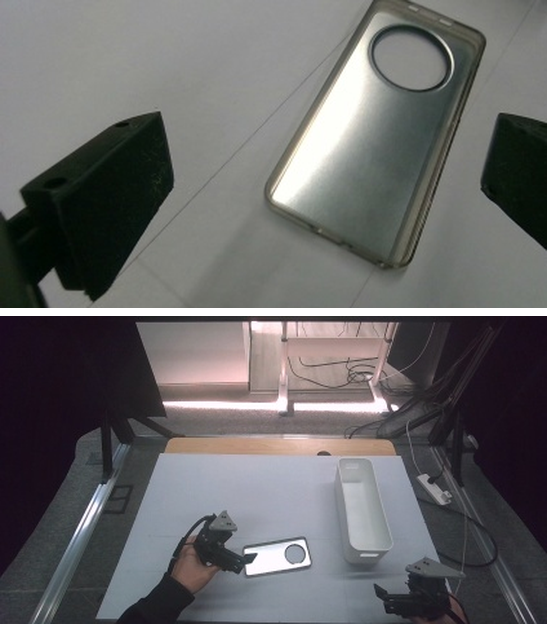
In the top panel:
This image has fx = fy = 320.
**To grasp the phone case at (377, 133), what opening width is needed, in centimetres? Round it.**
That'd be about 8 centimetres.

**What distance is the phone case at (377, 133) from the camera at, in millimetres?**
About 184 millimetres.

